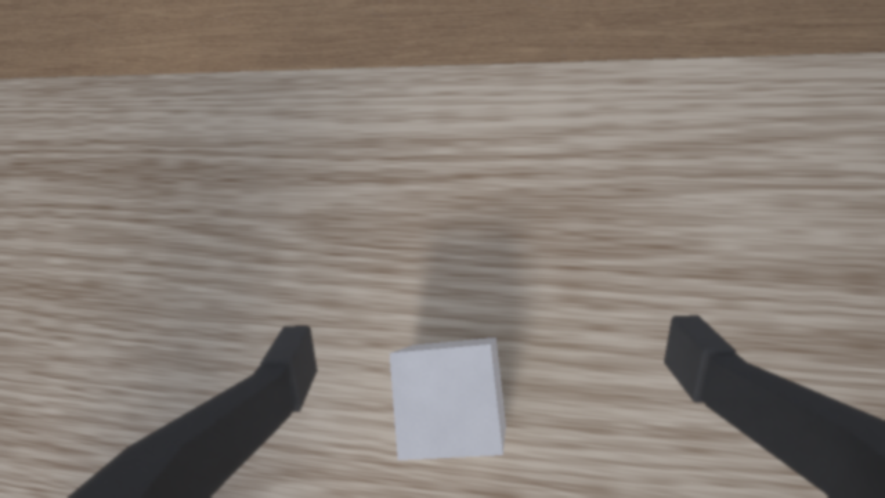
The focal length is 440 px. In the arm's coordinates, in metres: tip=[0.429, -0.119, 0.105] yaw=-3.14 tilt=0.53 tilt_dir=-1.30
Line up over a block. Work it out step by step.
Block: at (448, 400)
Where the gripper would land: (505, 325)
Gap right in the image: about -0.025 m
Gap up in the image: about -0.031 m
Image right, in the arm's axes = (cos(yaw), sin(yaw)) = (cos(-3.14), sin(-3.14)) = (-1.000, -0.002)
Image up, in the arm's axes = (-sin(yaw), cos(yaw)) = (0.002, -1.000)
Move = gap right * image right + gap up * image up = -0.025 * (-1.000, -0.002) + (-0.031) * (0.002, -1.000) = (0.025, 0.031) m
New position = tip + move = (0.429, -0.119) + (0.025, 0.031) = (0.454, -0.088) m
Length of the move = sqrt(0.025^2 + 0.031^2) = 0.040 m
Already lined up (within 0.02 m)? 0.040 >= 0.02, so no
